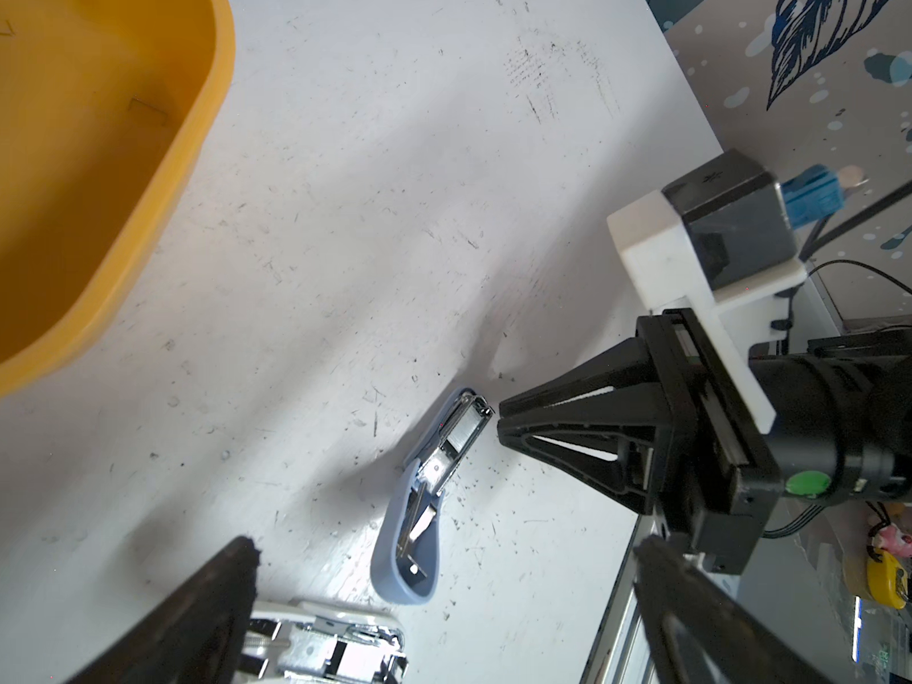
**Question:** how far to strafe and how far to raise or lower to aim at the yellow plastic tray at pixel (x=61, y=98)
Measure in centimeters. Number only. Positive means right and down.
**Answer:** -14.7, -9.7

